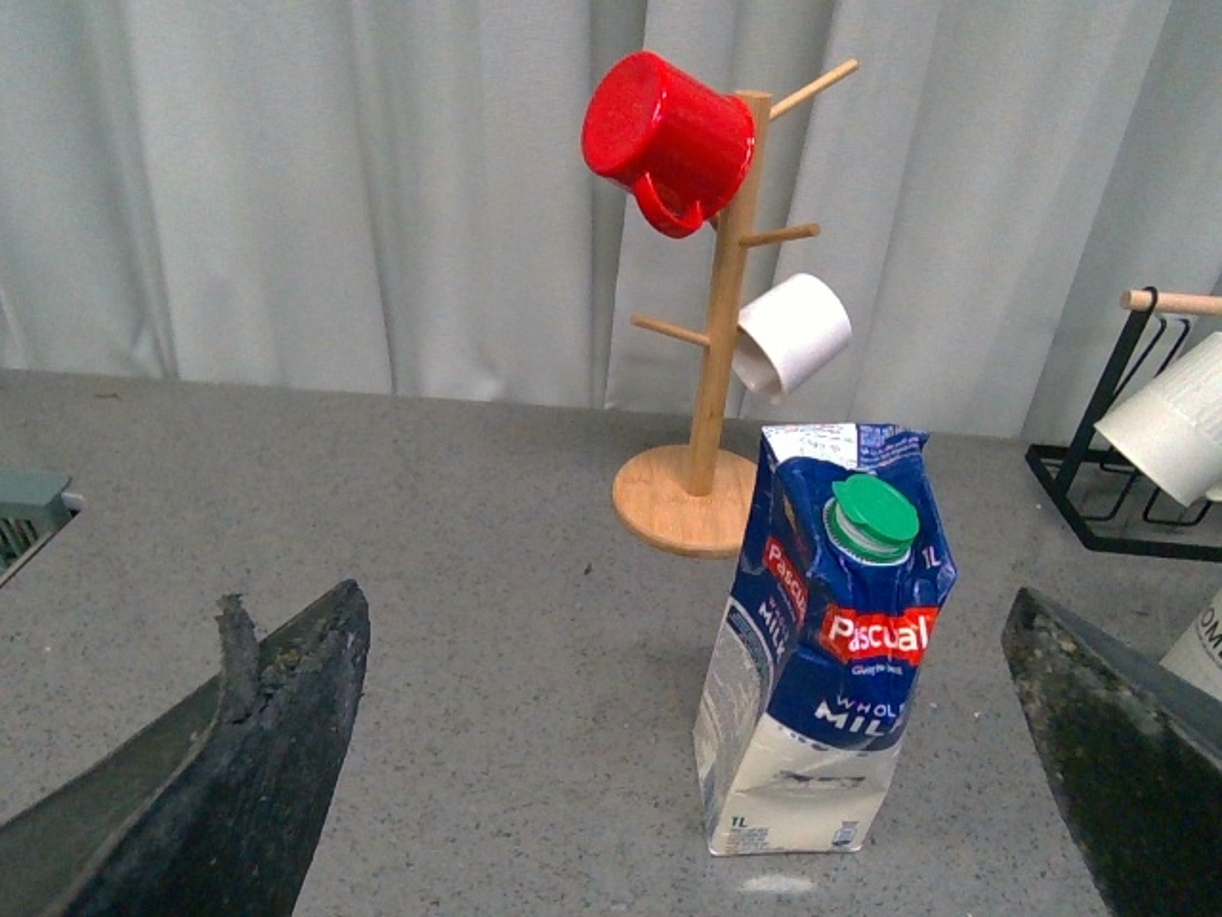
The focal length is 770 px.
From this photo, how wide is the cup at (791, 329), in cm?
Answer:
6.2 centimetres
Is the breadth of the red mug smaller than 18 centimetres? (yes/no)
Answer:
yes
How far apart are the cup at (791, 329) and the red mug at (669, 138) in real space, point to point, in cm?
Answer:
16.7 centimetres
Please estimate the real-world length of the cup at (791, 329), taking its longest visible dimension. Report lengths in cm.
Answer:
8.7 centimetres
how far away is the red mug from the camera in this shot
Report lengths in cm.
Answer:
38.8 centimetres
